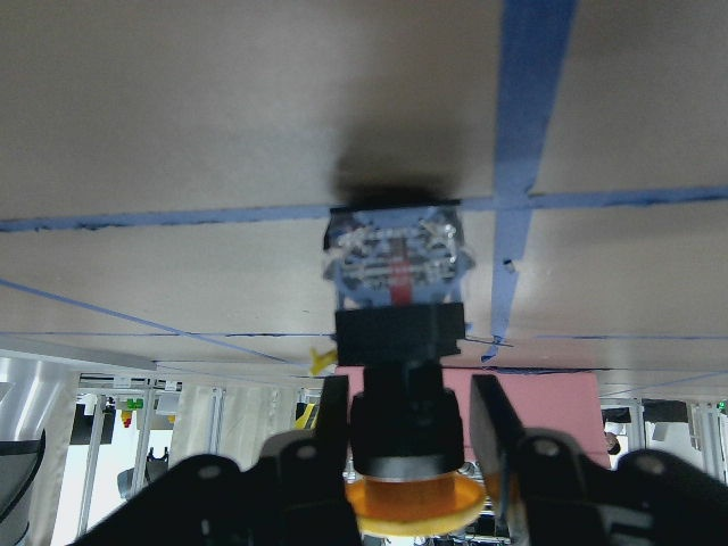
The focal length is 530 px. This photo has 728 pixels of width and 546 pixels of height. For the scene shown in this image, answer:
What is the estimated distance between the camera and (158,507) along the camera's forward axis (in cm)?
9.2

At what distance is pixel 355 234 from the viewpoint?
0.135 metres

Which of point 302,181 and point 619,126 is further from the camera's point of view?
point 302,181

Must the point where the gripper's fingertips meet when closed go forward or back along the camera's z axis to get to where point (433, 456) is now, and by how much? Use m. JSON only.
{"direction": "back", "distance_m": 0.029}

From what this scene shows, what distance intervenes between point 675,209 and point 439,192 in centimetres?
6.4

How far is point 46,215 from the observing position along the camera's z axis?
0.166 meters

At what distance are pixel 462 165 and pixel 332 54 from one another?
4.6 centimetres

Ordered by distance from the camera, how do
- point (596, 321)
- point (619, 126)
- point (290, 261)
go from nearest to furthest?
point (619, 126), point (290, 261), point (596, 321)

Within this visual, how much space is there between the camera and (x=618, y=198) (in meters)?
0.136

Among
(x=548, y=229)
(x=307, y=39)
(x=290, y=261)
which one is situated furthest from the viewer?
(x=290, y=261)

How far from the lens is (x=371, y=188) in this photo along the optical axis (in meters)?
0.136

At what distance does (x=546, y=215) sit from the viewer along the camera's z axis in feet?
0.492

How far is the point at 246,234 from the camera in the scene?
6.94 inches

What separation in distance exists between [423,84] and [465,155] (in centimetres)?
2.8

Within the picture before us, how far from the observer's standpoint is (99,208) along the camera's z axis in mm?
159

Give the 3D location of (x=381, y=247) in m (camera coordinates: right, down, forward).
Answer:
(0.002, -0.006, 0.133)

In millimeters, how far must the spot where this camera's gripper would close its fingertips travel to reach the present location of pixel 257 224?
72

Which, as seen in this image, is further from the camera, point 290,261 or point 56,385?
point 56,385

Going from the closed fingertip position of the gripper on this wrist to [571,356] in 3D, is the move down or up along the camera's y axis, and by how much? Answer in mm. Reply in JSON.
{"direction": "down", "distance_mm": 36}

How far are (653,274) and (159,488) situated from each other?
185mm

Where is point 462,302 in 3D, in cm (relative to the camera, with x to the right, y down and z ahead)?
(2.3, 0.8, 13.6)

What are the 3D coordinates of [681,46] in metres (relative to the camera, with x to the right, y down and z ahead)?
(0.047, -0.034, 0.081)

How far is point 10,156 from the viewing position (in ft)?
0.416

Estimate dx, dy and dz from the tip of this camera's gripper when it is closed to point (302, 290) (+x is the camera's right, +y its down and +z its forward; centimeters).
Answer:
(-4.6, -2.9, 9.6)

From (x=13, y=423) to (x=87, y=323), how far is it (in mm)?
280

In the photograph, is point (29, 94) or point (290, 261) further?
point (290, 261)
